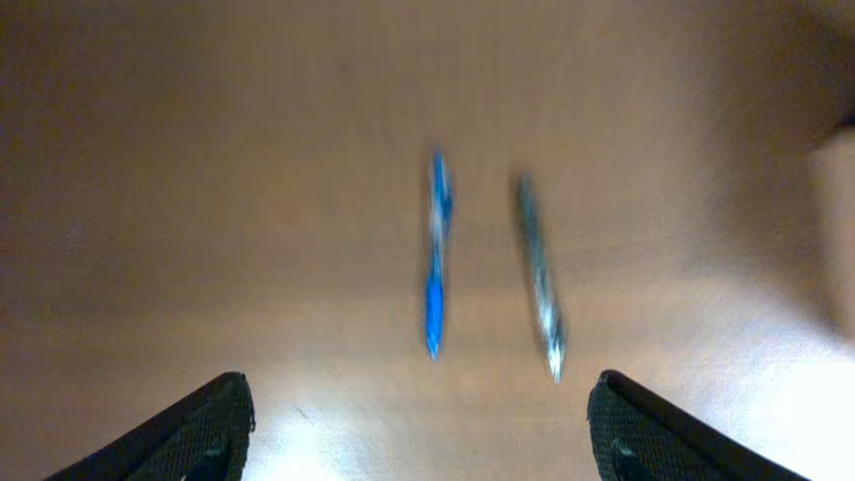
Best lateral move for the gripper to line up with the dark grey pen @ column 551, row 321: right.
In camera directions, the blue pen @ column 441, row 182 must be moved to the dark grey pen @ column 551, row 321 by 78 millimetres right, 100 millimetres down and 9 millimetres back.
